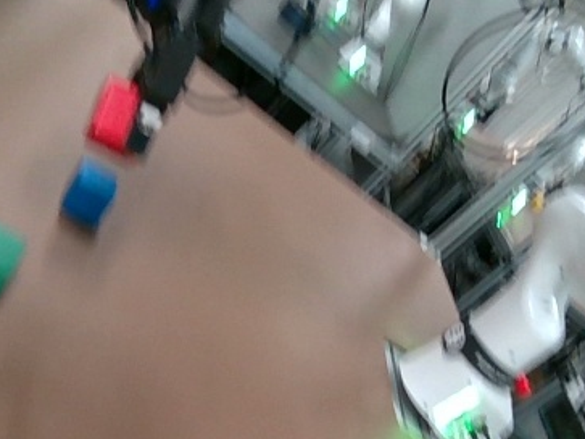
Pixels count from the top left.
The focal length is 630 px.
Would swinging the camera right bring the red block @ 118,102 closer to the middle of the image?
no
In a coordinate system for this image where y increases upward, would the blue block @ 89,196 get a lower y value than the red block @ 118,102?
yes
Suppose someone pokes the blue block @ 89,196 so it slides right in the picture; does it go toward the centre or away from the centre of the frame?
toward the centre
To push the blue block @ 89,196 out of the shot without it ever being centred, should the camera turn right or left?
right
